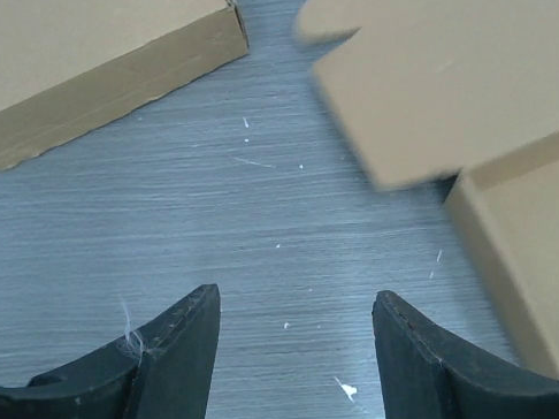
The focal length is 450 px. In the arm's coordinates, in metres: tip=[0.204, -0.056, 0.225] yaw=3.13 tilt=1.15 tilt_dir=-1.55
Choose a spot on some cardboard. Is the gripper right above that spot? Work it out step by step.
Cardboard: pixel (46, 51)
Spot straight below the gripper: (316, 332)
Gap right in the image ~ -0.220 m
Gap up in the image ~ 0.223 m
Image right, in the arm's axes = (cos(yaw), sin(yaw)) = (cos(3.13), sin(3.13)) = (-1.000, 0.012)
Image up, in the arm's axes = (-sin(yaw), cos(yaw)) = (-0.012, -1.000)
Move = gap right * image right + gap up * image up = -0.220 * (-1.000, 0.012) + 0.223 * (-0.012, -1.000) = (0.217, -0.226) m
Goal = tip + move = (0.204, -0.056) + (0.217, -0.226) = (0.421, -0.282) m
Distance to move = sqrt(0.217**2 + (-0.226)**2) = 0.313 m
Lined up (within 0.02 m)? 0.313 >= 0.02, so no
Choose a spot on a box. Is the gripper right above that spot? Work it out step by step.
Box: pixel (519, 77)
Spot straight below the gripper: (316, 332)
Gap right in the image ~ 0.164 m
Gap up in the image ~ 0.196 m
Image right, in the arm's axes = (cos(yaw), sin(yaw)) = (cos(3.13), sin(3.13)) = (-1.000, 0.012)
Image up, in the arm's axes = (-sin(yaw), cos(yaw)) = (-0.012, -1.000)
Move = gap right * image right + gap up * image up = 0.164 * (-1.000, 0.012) + 0.196 * (-0.012, -1.000) = (-0.166, -0.194) m
Goal = tip + move = (0.204, -0.056) + (-0.166, -0.194) = (0.038, -0.250) m
Distance to move = sqrt((-0.166)**2 + (-0.194)**2) = 0.255 m
Lined up (within 0.02 m)? 0.255 >= 0.02, so no
